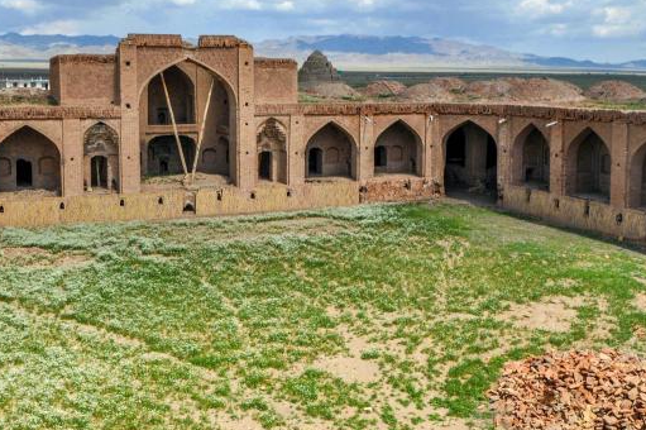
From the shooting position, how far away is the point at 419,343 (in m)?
19.1

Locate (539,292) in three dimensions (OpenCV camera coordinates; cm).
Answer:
(591, 212, 2231)

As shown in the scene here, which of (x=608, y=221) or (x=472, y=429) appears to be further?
(x=608, y=221)

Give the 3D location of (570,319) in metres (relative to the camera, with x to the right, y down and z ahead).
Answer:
(6.17, 2.59, 20.40)

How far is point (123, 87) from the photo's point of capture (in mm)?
32475

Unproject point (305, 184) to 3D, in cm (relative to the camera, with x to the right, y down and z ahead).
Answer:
(-80, -139, 3579)

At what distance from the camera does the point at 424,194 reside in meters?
37.7

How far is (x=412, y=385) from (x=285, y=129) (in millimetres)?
20706

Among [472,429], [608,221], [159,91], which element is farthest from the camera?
[159,91]

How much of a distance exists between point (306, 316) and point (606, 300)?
26.0 ft

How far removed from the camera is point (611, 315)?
20.5 m

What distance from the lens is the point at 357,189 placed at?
119 feet

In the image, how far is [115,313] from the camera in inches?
815

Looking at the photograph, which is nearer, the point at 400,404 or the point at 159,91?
the point at 400,404

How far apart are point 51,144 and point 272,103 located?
9.93m

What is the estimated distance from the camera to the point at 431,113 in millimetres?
37944

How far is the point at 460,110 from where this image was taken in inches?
1471

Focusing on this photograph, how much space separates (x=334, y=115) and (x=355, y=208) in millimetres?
4931

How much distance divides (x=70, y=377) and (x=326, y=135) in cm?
2410

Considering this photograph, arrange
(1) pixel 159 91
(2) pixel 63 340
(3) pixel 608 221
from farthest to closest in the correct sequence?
1. (1) pixel 159 91
2. (3) pixel 608 221
3. (2) pixel 63 340

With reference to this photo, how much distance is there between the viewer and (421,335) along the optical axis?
19547mm

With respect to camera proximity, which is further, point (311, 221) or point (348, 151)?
point (348, 151)

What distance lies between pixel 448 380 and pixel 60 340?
8.96 metres
